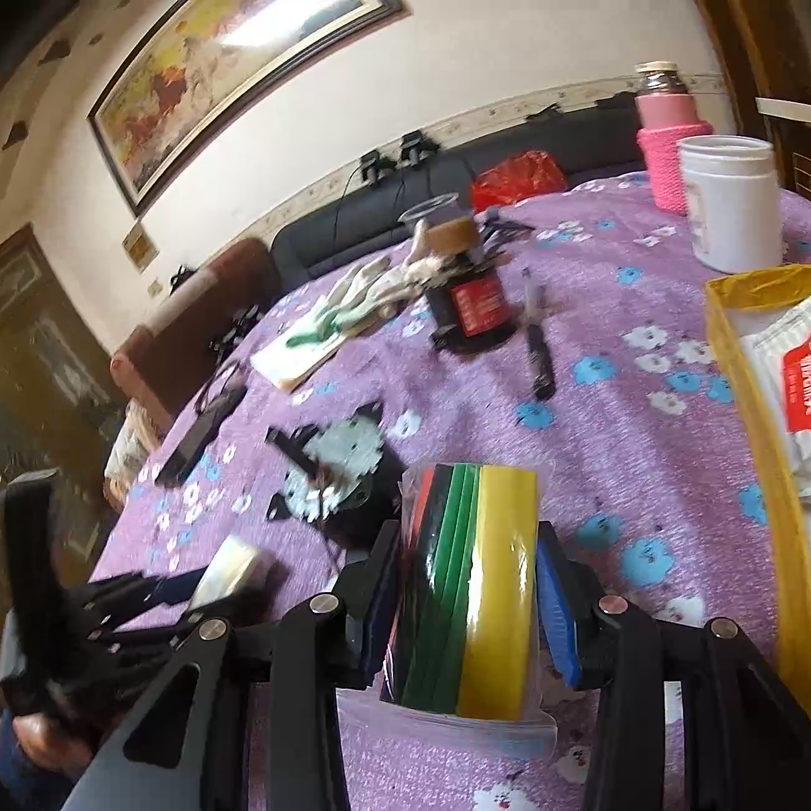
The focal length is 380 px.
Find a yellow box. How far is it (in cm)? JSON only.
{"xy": [730, 297], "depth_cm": 16.9}
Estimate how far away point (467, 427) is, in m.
0.226
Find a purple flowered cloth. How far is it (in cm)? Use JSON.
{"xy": [650, 494], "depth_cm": 15.0}
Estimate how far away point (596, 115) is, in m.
0.974
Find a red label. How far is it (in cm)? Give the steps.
Position in the image: (481, 302)
Endpoints: (473, 280), (490, 329)
Size in the image = √((490 − 473)² + (329 − 280)²) = 52 px
Real size ≈ 3.5 cm
Depth = focal length × real size / size in the image = 380 × 3.5 / 52 = 25.6 cm
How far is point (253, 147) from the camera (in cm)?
122.8
